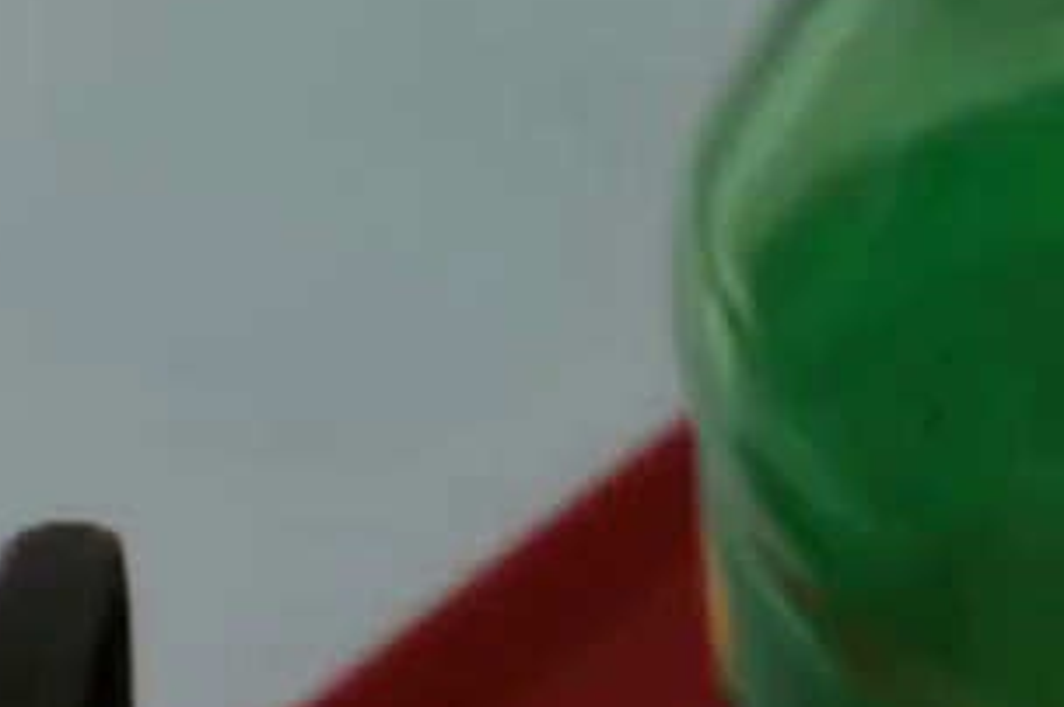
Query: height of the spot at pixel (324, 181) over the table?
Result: Approx. 0.0 centimetres.
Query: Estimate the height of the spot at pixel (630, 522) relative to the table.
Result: Approx. 1.5 centimetres.
